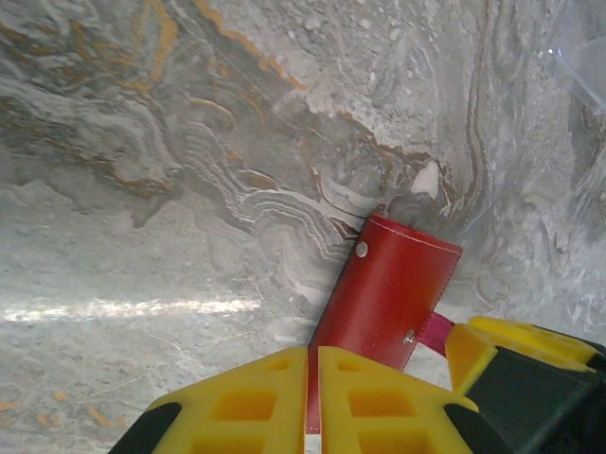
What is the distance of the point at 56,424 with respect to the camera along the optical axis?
0.123m

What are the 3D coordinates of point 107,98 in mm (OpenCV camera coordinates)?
(-54, -35, 99)

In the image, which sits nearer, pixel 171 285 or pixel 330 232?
pixel 171 285

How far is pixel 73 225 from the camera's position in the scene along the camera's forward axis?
105mm

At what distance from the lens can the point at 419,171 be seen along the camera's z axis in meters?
0.180

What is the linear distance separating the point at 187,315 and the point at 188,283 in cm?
1.3

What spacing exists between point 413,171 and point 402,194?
12mm

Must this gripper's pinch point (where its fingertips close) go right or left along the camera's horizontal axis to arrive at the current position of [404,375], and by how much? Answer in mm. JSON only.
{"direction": "right", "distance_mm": 18}

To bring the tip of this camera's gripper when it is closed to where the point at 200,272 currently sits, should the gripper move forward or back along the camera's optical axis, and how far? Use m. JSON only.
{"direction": "forward", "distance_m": 0.040}

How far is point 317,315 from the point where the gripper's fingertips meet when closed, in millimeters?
84

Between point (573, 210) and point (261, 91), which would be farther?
point (573, 210)

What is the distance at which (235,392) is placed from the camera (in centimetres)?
7.0

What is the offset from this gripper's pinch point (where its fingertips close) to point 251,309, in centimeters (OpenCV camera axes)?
(-2.4, -0.1, 6.0)

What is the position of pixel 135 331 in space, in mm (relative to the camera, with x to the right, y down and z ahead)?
(-59, 36, 127)

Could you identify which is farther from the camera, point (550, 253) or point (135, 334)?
point (550, 253)

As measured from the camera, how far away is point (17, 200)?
0.096 meters

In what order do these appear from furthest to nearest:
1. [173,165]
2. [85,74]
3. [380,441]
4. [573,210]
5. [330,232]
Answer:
1. [573,210]
2. [330,232]
3. [173,165]
4. [85,74]
5. [380,441]

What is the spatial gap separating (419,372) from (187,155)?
0.220 meters

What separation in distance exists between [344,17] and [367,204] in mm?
76

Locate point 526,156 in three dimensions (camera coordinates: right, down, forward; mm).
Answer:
(139, -45, 233)

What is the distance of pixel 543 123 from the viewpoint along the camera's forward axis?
0.230 metres

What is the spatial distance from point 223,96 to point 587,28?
231 mm

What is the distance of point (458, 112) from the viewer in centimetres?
18.0

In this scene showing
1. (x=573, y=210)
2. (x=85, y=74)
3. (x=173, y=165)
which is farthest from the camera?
(x=573, y=210)

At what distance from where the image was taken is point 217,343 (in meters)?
0.149

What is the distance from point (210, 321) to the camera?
0.470 ft

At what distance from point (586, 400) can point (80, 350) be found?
0.189 m
